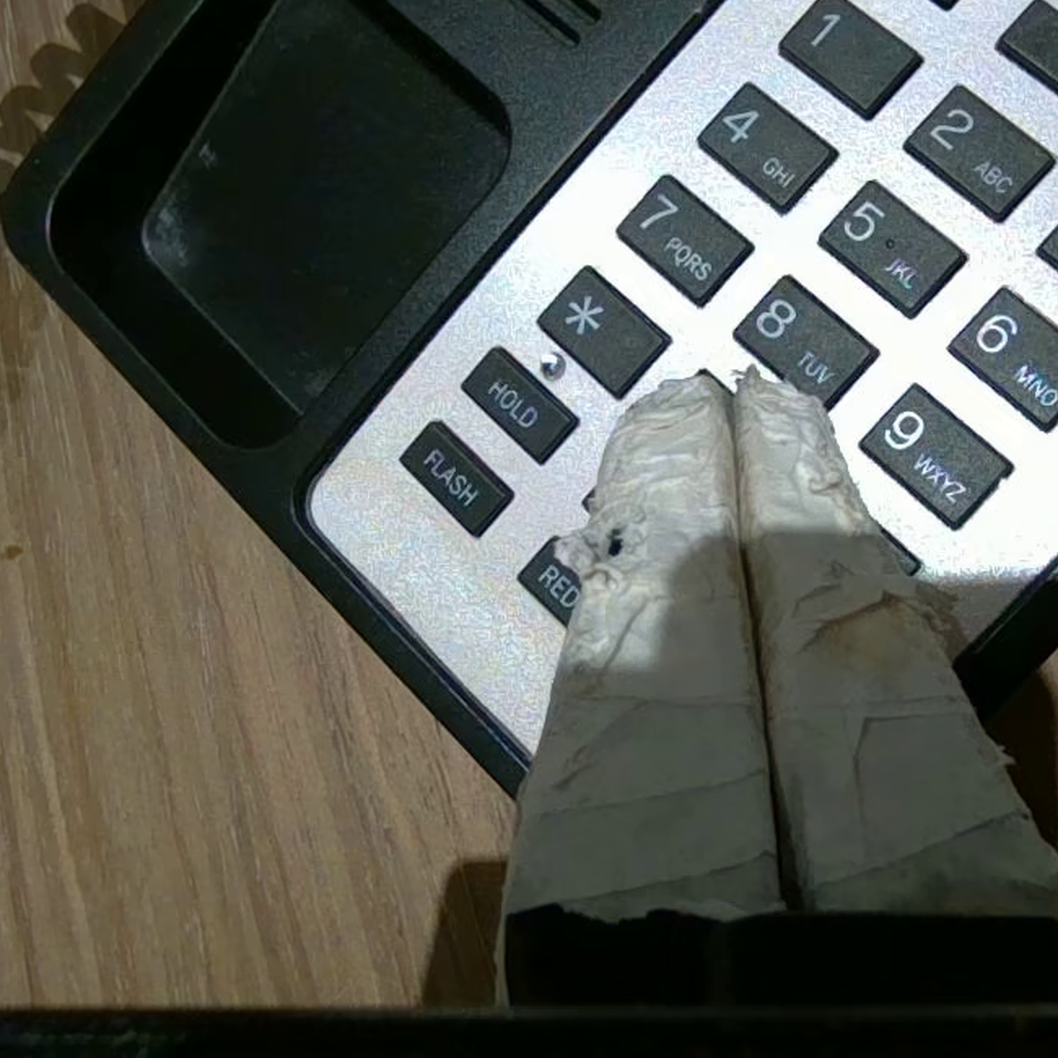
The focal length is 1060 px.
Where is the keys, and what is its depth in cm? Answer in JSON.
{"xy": [892, 244], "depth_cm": 12.3}
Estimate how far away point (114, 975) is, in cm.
16.6
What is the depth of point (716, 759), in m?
0.073
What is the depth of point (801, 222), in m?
0.127
